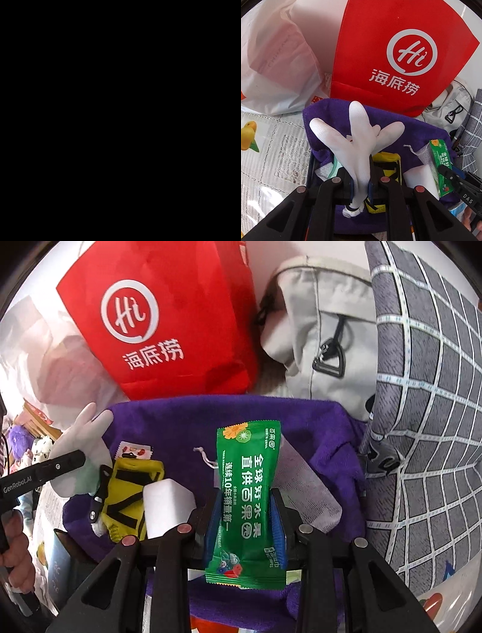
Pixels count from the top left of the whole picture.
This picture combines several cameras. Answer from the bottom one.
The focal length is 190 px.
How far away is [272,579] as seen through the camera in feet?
0.292

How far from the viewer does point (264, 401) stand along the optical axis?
0.188 metres

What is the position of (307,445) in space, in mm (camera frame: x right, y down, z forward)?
(60, -1, 172)

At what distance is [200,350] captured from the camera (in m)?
0.176

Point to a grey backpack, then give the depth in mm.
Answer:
(325,326), 138 mm

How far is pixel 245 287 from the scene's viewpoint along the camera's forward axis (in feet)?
0.502

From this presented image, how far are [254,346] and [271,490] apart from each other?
17.4 centimetres

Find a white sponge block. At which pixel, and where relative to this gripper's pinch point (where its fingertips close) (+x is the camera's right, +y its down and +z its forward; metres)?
(167, 506), offset (-0.058, 0.008, -0.007)

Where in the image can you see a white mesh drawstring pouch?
(304, 488)

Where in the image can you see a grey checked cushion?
[428, 410]

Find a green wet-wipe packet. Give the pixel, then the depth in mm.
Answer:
(248, 500), 112 mm

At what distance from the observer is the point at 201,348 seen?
174mm

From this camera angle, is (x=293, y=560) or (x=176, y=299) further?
(x=176, y=299)

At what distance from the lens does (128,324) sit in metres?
0.145

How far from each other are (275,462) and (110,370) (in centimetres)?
27.9

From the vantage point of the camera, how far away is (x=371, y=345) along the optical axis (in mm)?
121

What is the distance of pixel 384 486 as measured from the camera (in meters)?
0.113

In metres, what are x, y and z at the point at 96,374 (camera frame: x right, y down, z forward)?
(-0.257, -0.124, 0.227)

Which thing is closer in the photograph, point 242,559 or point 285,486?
point 242,559

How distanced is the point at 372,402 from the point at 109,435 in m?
0.351

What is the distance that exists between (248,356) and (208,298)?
8.6 centimetres
